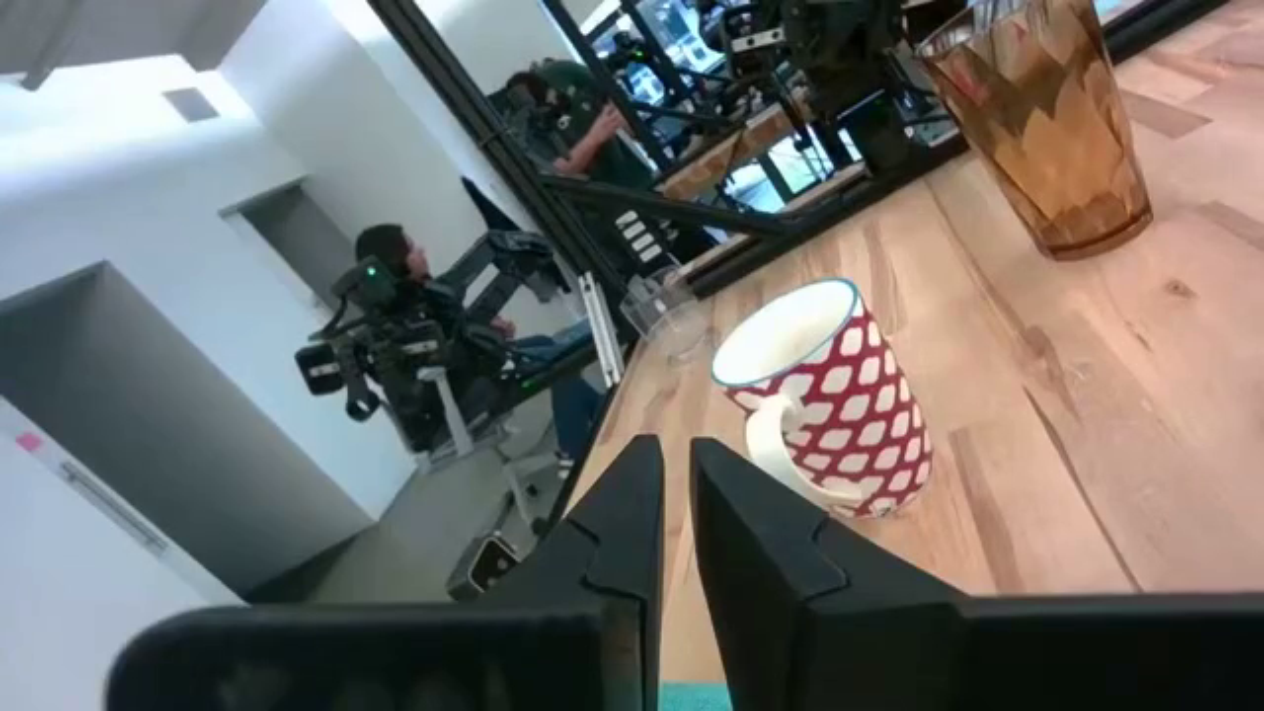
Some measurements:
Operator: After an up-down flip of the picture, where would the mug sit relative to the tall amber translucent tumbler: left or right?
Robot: left
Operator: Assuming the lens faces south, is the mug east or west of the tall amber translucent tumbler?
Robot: east
